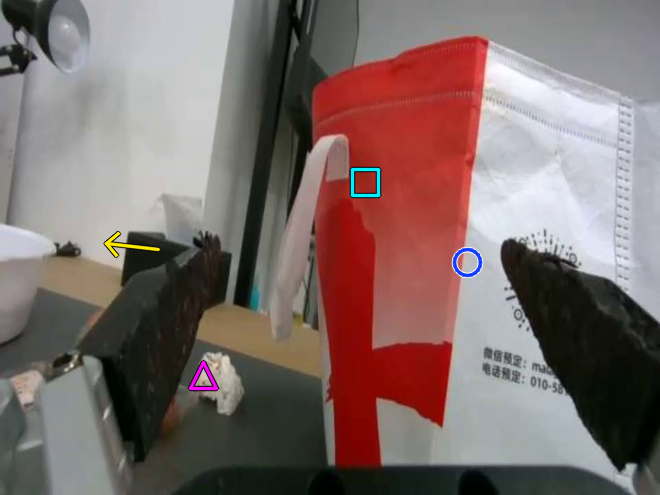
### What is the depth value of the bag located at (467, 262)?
17.7 centimeters.

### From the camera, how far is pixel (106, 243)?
89.2 centimeters.

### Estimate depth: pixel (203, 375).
41.6 centimeters.

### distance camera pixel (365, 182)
22.2 centimeters.

